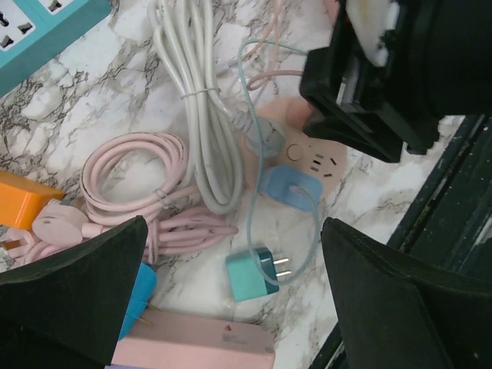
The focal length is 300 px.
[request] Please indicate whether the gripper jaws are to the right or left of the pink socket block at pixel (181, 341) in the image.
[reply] Right.
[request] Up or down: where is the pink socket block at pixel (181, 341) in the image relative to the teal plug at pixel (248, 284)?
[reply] Down.
